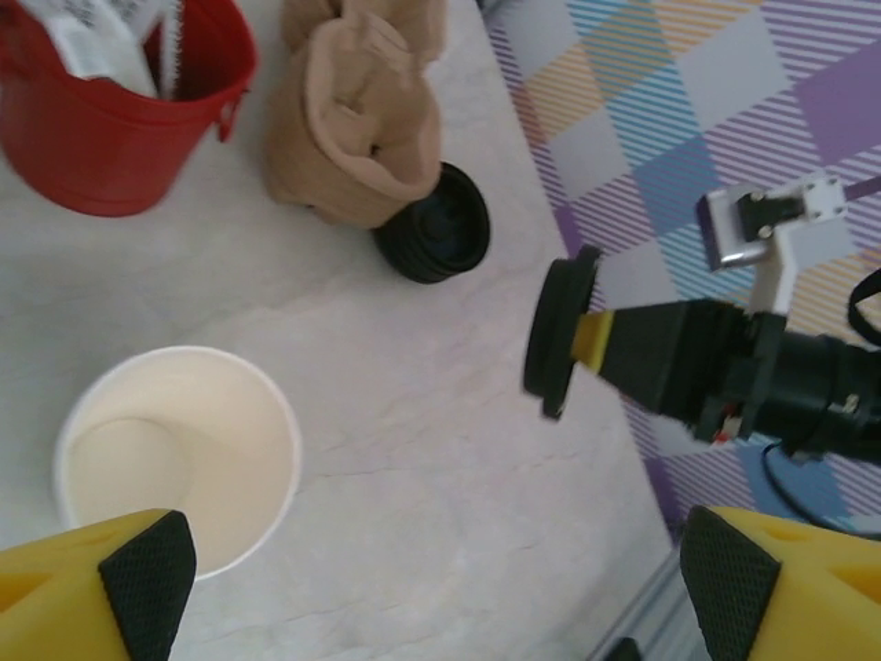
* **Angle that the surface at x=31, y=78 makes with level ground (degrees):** 88
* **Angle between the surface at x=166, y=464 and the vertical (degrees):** 87
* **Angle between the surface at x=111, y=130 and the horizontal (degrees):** 88
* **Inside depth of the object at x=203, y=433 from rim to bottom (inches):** 4.3
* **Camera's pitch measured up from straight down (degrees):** 46
